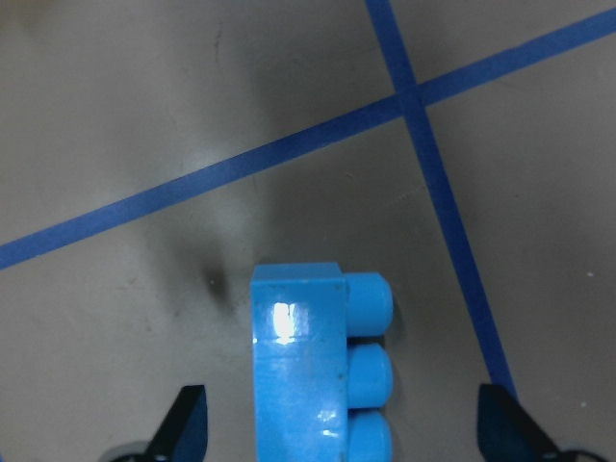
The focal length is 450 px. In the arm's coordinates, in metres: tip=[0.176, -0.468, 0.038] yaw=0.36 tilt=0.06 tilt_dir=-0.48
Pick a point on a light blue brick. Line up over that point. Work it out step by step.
Light blue brick: at (299, 375)
Going straight down, the gripper lands at: (340, 373)
Gap right in the image: about -0.016 m
Gap up in the image: about 0.000 m
Image right, in the arm's axes = (cos(yaw), sin(yaw)) = (cos(0.36), sin(0.36)) = (0.936, 0.352)
Image up, in the arm's axes = (-sin(yaw), cos(yaw)) = (-0.352, 0.936)
Move = gap right * image right + gap up * image up = -0.016 * (0.936, 0.352) + 0.000 * (-0.352, 0.936) = (-0.015, -0.006) m
Target = tip + move = (0.176, -0.468) + (-0.015, -0.006) = (0.161, -0.474) m
Distance to move = sqrt((-0.015)^2 + (-0.006)^2) = 0.016 m
Lined up before moving (within 0.02 m)? 0.016 < 0.02, so yes
